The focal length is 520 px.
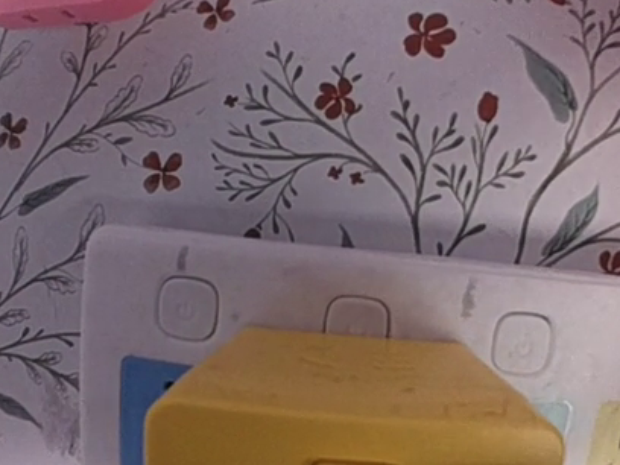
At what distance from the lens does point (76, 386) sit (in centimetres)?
15.7

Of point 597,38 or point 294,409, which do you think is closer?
point 294,409

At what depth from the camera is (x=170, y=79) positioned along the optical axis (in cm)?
15.6

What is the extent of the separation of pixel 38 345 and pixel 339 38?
0.465 ft

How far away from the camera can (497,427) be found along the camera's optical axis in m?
0.061

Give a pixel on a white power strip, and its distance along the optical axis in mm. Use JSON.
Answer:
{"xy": [569, 339], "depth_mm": 117}

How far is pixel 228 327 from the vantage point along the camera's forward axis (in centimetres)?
12.3

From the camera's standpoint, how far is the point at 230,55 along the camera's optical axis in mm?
155

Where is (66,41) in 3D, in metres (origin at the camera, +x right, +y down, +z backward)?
(-0.086, -0.066, -0.160)

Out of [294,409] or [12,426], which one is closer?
[294,409]

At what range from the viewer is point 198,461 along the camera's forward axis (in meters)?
0.063

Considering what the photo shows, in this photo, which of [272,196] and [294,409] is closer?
[294,409]

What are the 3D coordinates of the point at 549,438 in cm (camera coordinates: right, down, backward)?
(3.2, 2.8, -6.1)

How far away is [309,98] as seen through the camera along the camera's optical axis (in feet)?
0.502

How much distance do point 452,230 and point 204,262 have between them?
7.3 cm

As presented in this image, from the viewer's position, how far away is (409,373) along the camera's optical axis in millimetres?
87

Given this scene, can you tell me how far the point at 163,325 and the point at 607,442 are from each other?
0.397 ft

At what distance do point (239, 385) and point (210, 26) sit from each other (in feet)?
0.404
